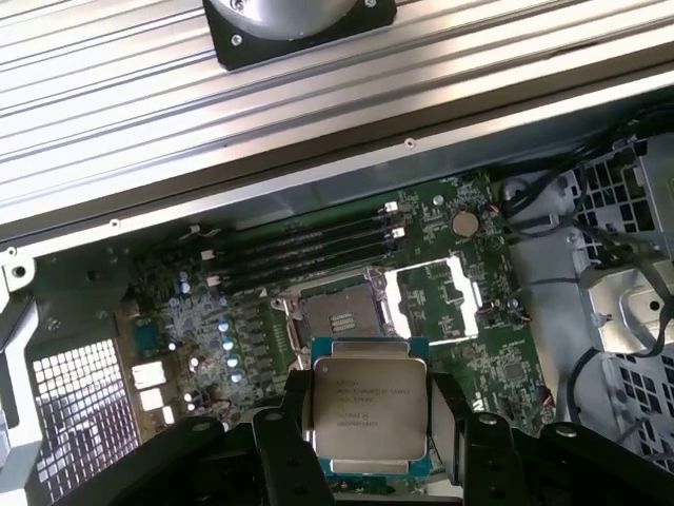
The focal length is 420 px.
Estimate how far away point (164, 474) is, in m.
0.09
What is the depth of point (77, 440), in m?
0.24
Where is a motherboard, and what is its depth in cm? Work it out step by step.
Location: (408, 263)
Edge pixels: (177, 364), (517, 300)
Size in pixels = sqrt((517 - 177)**2 + (364 - 300)**2) = 346 px
True size ~ 27.7 cm
Depth = focal length * true size / size in pixels = 420 * 27.7 / 346 = 33.6 cm
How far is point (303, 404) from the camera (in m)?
0.13
